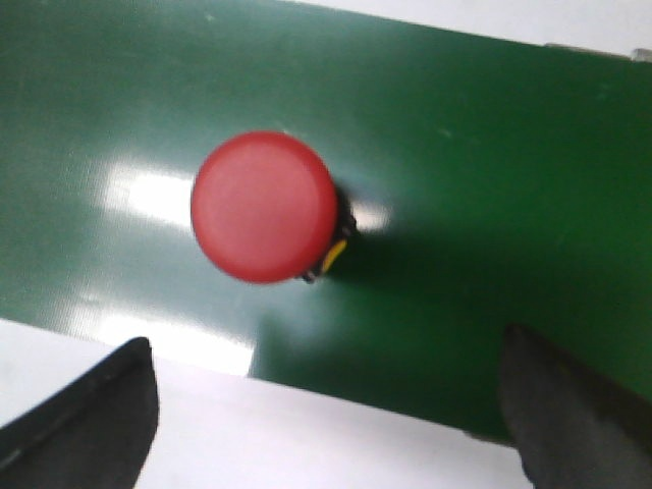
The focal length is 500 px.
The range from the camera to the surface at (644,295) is 19.0cm.
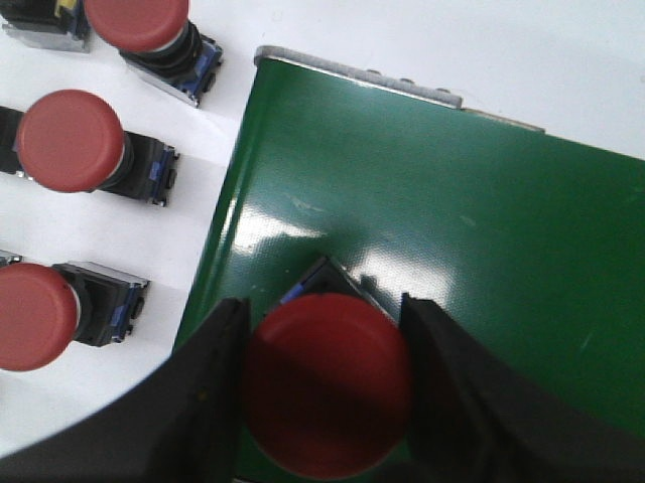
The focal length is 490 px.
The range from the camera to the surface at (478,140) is 18.5cm.
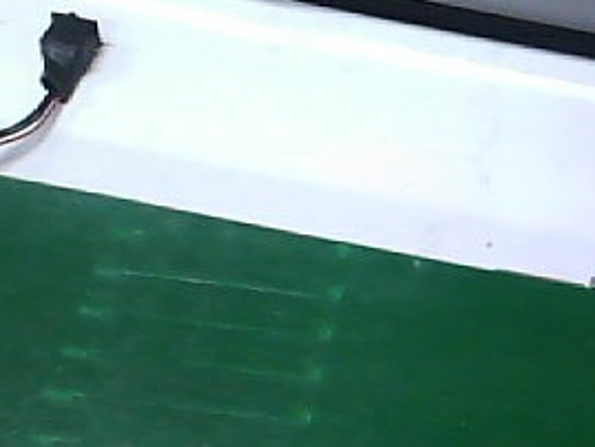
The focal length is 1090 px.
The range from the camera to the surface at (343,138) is 48.3cm.
